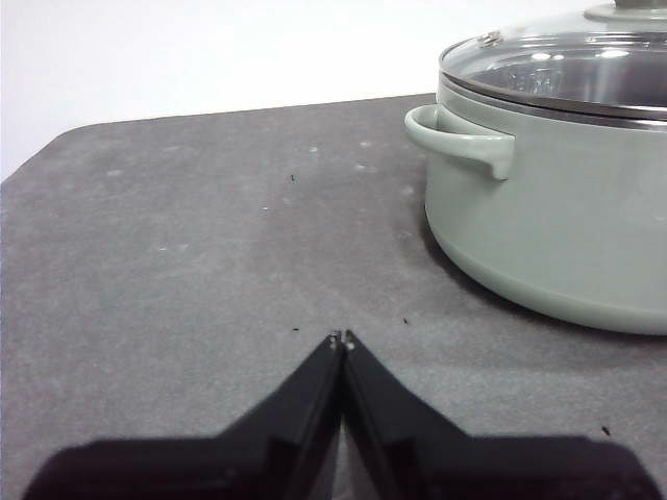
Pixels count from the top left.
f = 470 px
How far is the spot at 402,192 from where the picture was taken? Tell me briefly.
Around 469 mm.
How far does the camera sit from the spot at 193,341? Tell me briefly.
Estimated at 309 mm.
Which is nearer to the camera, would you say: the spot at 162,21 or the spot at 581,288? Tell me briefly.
Closer: the spot at 581,288
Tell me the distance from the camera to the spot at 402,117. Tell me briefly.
Looks like 663 mm.
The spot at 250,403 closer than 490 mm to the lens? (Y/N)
Y.
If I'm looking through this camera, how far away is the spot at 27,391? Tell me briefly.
Close to 282 mm.
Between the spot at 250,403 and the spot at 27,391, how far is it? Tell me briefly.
~137 mm
